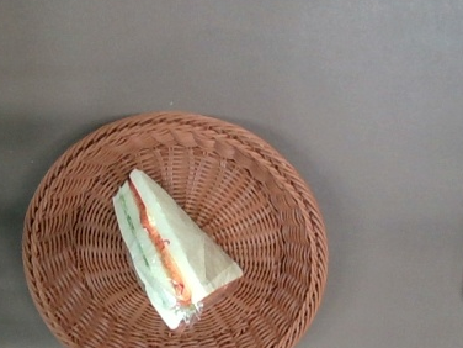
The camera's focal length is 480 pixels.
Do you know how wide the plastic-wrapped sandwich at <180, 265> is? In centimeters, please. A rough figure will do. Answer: 7
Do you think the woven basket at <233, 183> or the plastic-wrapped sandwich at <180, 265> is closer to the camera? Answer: plastic-wrapped sandwich
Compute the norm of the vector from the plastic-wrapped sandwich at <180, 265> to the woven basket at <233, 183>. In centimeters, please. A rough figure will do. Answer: 11
